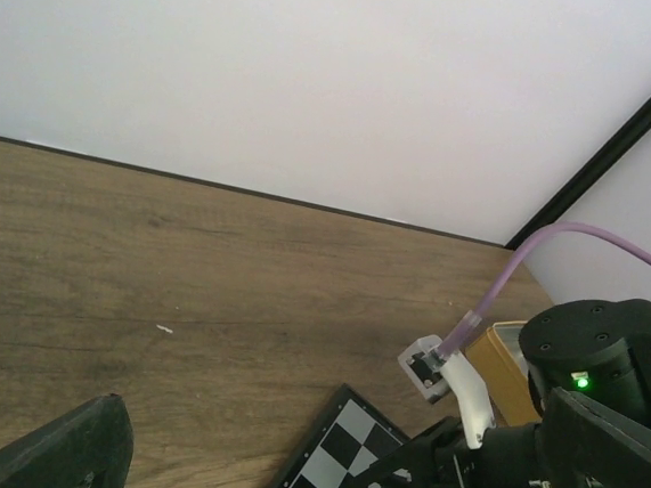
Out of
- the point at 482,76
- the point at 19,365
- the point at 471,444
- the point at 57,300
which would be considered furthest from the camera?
the point at 482,76

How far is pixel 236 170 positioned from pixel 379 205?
26.1cm

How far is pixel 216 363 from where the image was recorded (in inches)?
16.22

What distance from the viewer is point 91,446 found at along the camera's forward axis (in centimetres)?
8.1

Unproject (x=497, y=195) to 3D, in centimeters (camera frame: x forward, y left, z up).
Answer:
(85.5, -33.1, 9.3)

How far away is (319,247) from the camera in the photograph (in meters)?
0.62

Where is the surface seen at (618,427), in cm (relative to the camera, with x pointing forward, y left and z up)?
(7.2, -4.9, -3.0)

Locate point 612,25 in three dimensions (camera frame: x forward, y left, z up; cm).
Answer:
(65.6, -42.5, 32.3)

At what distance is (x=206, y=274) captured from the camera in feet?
1.60

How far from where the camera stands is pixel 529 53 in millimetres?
648

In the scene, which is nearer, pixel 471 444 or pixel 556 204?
pixel 471 444

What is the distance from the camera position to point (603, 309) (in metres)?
0.24

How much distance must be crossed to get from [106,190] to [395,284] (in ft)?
1.28

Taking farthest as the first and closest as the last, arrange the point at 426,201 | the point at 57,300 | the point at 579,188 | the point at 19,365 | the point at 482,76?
the point at 579,188 → the point at 426,201 → the point at 482,76 → the point at 57,300 → the point at 19,365

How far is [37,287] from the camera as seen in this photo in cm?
38.4

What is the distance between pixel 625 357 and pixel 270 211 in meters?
0.48

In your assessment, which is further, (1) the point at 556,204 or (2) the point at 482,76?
(1) the point at 556,204

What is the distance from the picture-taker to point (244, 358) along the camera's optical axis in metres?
0.43

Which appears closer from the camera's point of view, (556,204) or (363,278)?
(363,278)

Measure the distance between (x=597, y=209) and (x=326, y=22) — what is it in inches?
25.54

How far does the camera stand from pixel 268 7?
1.658 ft

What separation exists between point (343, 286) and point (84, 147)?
1.203 feet

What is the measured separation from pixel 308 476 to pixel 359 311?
23.7 cm
